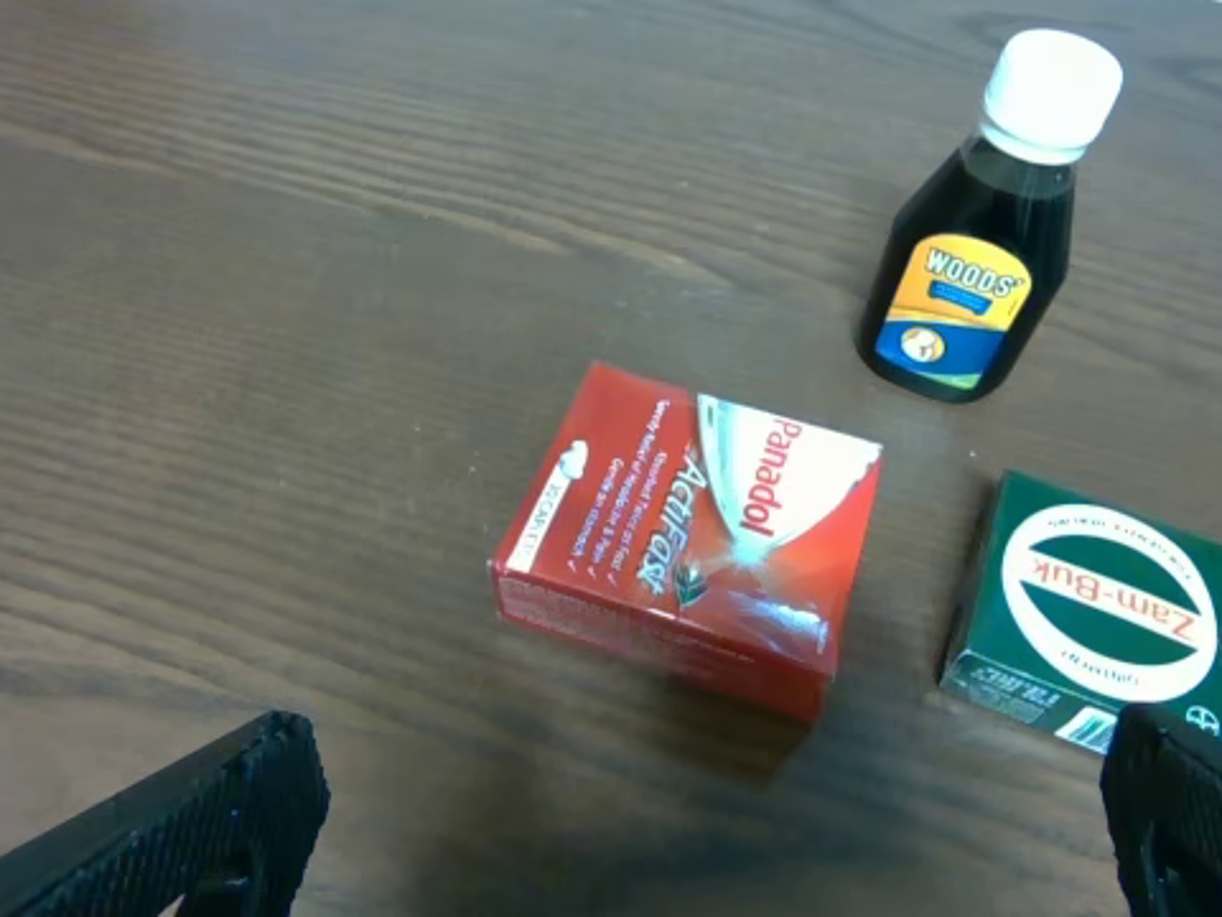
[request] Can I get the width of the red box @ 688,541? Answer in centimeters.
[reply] approximately 8 centimeters
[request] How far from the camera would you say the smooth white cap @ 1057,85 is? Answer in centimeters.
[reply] approximately 20 centimeters
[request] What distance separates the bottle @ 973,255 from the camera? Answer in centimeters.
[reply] approximately 24 centimeters
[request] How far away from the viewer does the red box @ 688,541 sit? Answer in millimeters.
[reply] approximately 206 millimeters
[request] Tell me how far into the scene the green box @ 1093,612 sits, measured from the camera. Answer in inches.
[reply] approximately 8 inches
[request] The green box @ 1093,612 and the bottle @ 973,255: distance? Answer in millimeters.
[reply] approximately 103 millimeters
